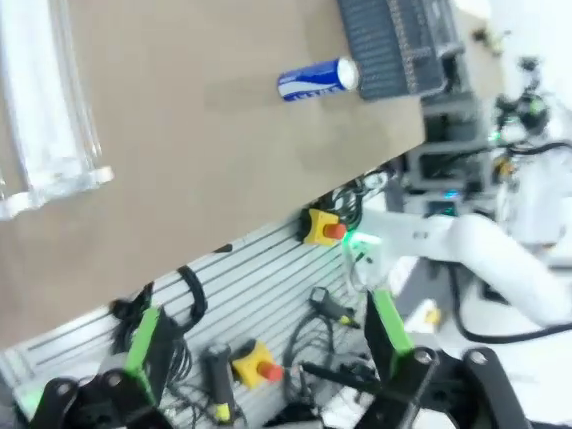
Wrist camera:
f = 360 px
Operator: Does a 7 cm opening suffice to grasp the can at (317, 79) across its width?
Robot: yep
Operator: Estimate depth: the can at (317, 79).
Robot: roughly 53.4 cm
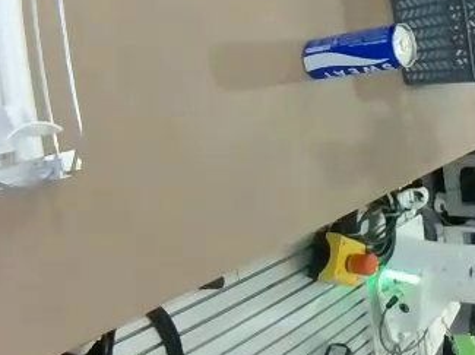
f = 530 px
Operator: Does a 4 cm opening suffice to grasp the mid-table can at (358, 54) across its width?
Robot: nope
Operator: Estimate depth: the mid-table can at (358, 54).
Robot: roughly 58.7 cm
